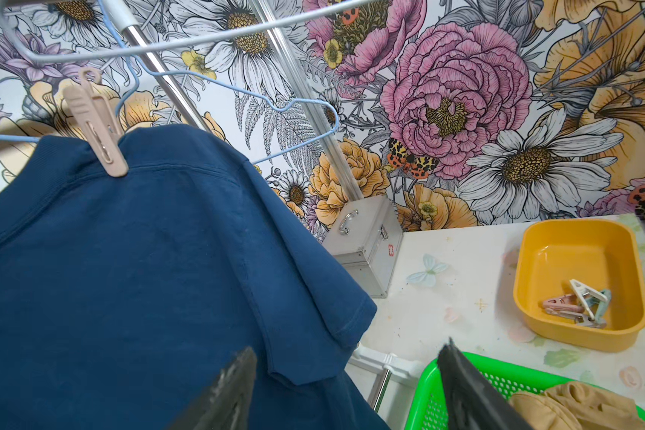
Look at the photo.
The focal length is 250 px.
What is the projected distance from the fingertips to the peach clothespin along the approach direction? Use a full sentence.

The approach depth from the fingertips to the peach clothespin is about 0.125 m.

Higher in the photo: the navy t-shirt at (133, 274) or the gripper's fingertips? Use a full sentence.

In the photo, the navy t-shirt at (133, 274) appears higher than the gripper's fingertips.

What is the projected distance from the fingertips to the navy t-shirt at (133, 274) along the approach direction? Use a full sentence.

The approach depth from the fingertips to the navy t-shirt is about 0.112 m.

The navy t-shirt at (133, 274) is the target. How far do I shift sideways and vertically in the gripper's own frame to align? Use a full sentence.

The alignment correction needed for the navy t-shirt at (133, 274) in the gripper's frame is 0.187 m left and 0.050 m down.

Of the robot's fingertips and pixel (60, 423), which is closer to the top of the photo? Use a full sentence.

The robot's fingertips are nearer the top of the photo than pixel (60, 423).

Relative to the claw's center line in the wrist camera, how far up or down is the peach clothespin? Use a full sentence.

In the wrist camera image, the vertical offset of the peach clothespin from the gripper's pointing line is 0.062 m up.

